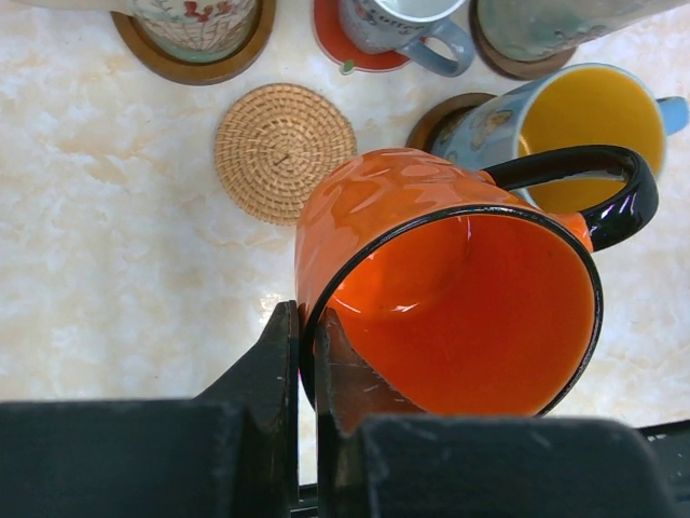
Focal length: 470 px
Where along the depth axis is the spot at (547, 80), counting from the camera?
Approximately 23.4 cm
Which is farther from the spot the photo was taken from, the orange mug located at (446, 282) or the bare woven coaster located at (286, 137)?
The bare woven coaster
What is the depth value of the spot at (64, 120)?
Approximately 29.6 cm
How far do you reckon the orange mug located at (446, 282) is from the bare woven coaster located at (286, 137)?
Approximately 17.7 cm
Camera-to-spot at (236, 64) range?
Approximately 30.8 cm
